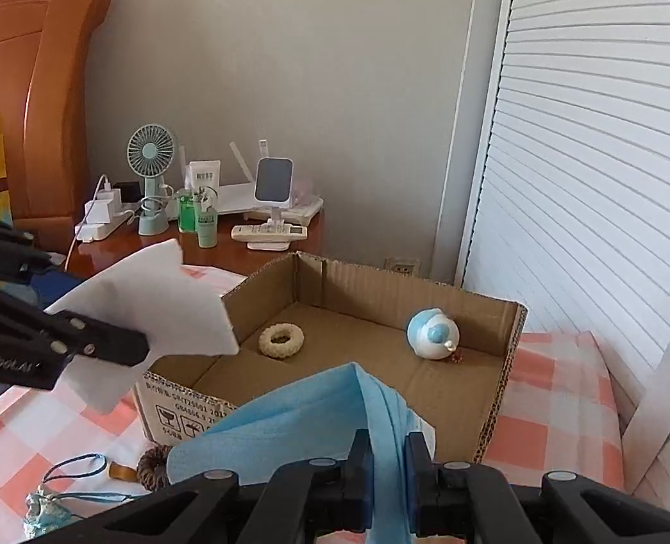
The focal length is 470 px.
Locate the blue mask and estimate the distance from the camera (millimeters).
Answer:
(303,430), 142 millimeters

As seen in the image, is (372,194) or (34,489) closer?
(34,489)

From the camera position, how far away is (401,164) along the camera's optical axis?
1.062 m

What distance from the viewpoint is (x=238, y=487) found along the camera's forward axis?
0.084 m

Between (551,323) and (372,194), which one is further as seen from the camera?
(372,194)

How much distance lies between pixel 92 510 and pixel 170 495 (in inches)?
11.34

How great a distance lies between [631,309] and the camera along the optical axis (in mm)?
444

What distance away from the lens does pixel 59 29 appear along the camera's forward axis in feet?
2.528

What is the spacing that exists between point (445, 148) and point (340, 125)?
0.241m

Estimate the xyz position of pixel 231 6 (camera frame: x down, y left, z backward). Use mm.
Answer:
(-579, 236, -906)

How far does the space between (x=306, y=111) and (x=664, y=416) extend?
2.974ft

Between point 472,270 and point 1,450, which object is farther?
point 472,270

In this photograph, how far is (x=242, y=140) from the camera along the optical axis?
103.6 centimetres

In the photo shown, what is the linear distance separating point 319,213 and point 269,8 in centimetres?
47.2

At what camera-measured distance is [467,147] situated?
1.019 metres

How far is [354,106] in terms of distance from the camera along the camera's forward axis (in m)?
1.009

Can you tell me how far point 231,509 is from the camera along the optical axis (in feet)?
0.253

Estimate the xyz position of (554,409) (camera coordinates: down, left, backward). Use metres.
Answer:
(0.124, -0.203, -0.396)
